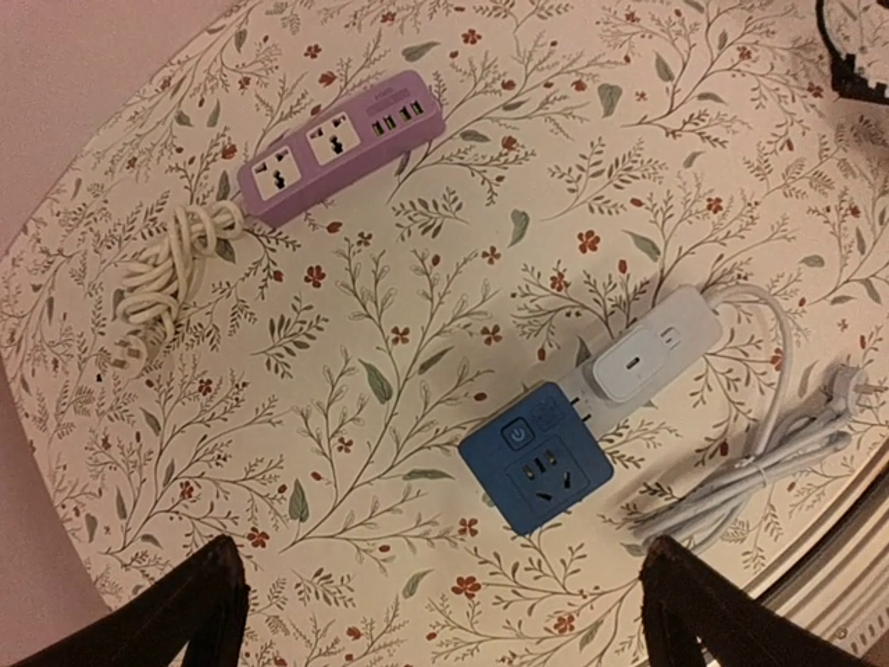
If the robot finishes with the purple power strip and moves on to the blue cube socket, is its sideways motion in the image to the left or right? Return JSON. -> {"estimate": "right"}
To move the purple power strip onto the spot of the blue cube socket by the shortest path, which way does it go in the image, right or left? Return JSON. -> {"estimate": "right"}
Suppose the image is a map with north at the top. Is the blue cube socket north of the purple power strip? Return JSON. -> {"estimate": "no"}
